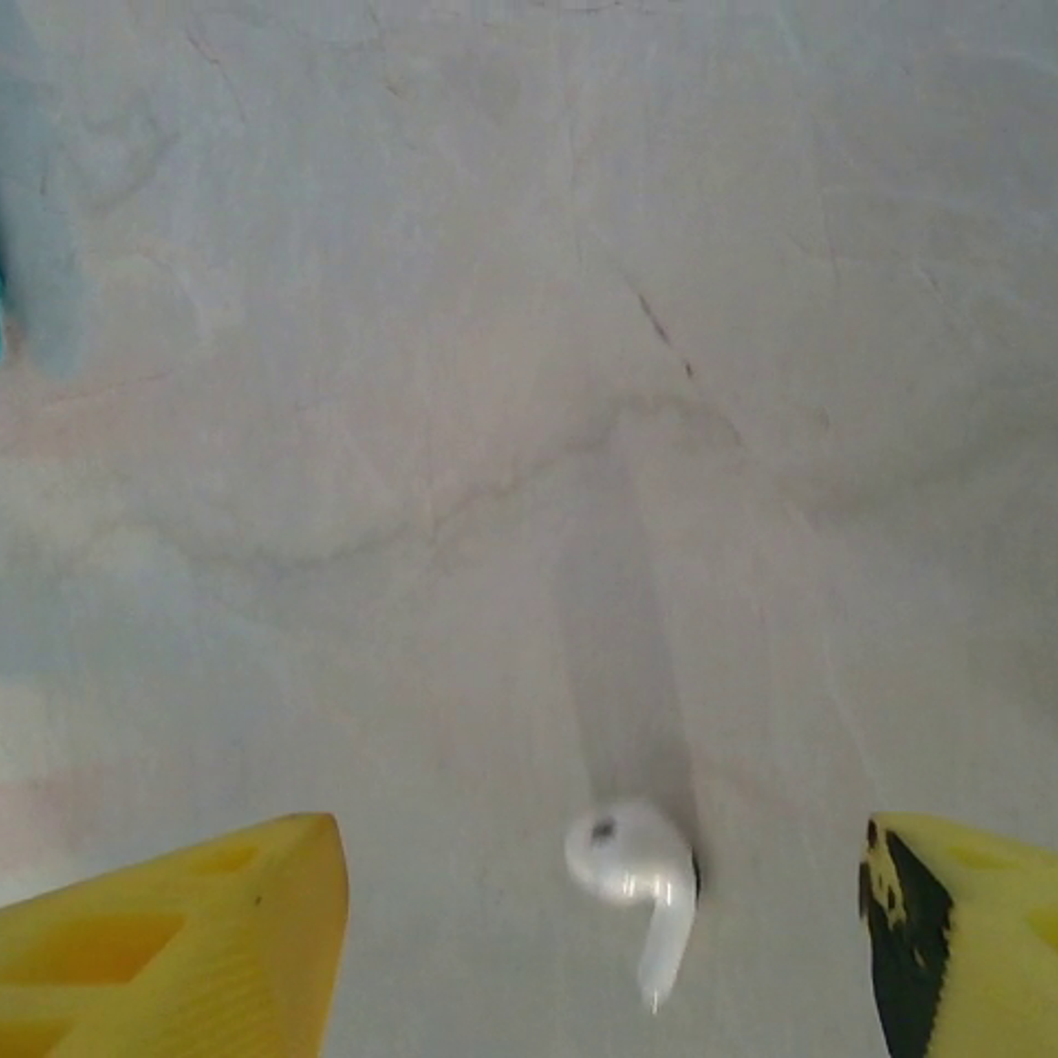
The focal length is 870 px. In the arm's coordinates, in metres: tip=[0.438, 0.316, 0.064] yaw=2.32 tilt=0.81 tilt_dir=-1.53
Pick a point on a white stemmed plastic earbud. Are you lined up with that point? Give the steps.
White stemmed plastic earbud: pixel (629, 854)
Going straight down, the gripper lands at: (793, 772)
Error right in the picture: about -0.021 m
Error up in the picture: about -0.013 m
Picture right, in the arm's axes = (cos(yaw), sin(yaw)) = (cos(2.32), sin(2.32)) = (-0.681, 0.732)
Picture up, in the arm's axes = (-sin(yaw), cos(yaw)) = (-0.732, -0.681)
Move = error right * picture right + error up * picture up = -0.021 * (-0.681, 0.732) + (-0.013) * (-0.732, -0.681) = (0.024, -0.007) m
Target = tip + move = (0.438, 0.316) + (0.024, -0.007) = (0.462, 0.309) m
Distance to move = sqrt(0.024^2 + (-0.007)^2) = 0.025 m
Lined up (within 0.02 m)? 0.025 >= 0.02, so no
